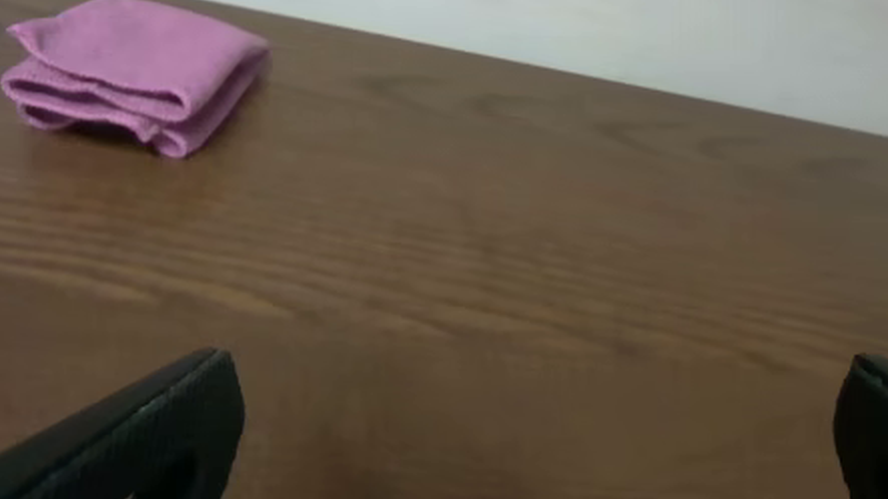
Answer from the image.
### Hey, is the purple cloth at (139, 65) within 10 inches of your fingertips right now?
No

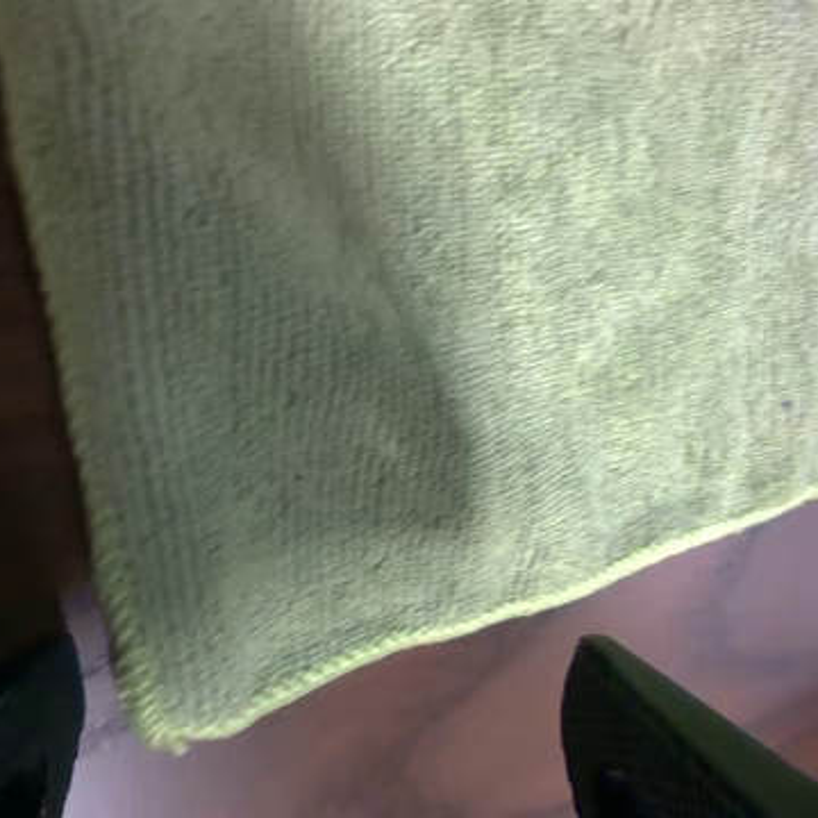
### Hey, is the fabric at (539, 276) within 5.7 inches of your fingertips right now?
Yes

